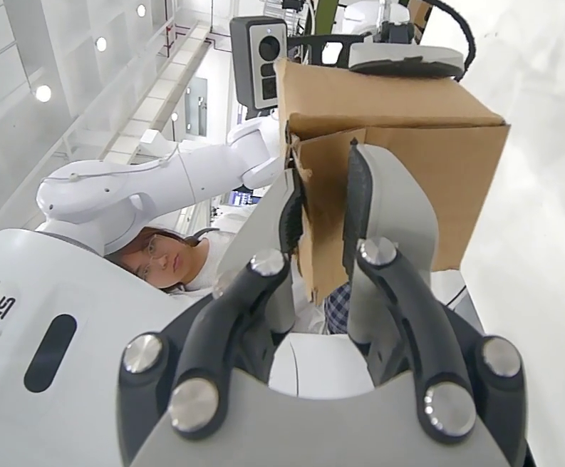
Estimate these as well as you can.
- The point at (18, 104) — depth? [m]
- about 3.906 meters
- Which one is farther, camera-wise: the point at (138, 411) or the point at (375, 127)?
- the point at (375, 127)
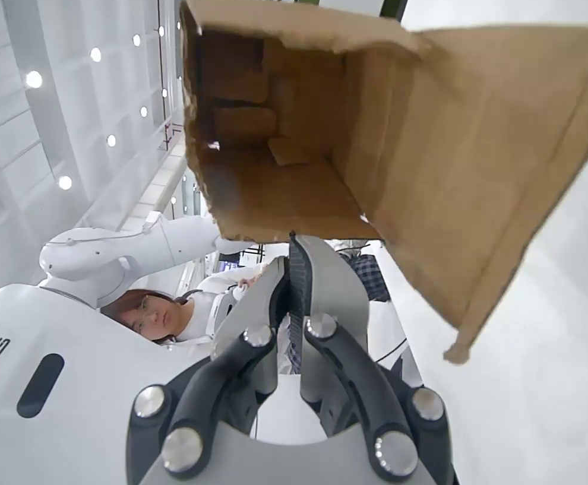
- The point at (139, 143) — depth? [m]
- about 5.546 meters
- Which one is farther, camera-wise: the point at (323, 322) or the point at (155, 150)?
- the point at (155, 150)
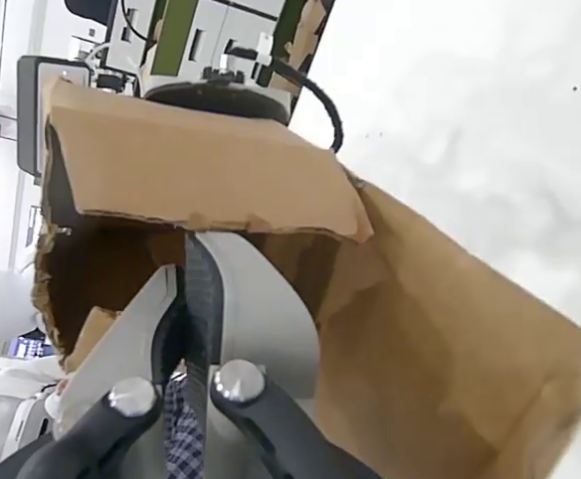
- The point at (71, 253) — depth? [m]
- about 0.140 meters
- Which one is farther, camera-wise: the point at (41, 100) or the point at (550, 226)?
- the point at (550, 226)
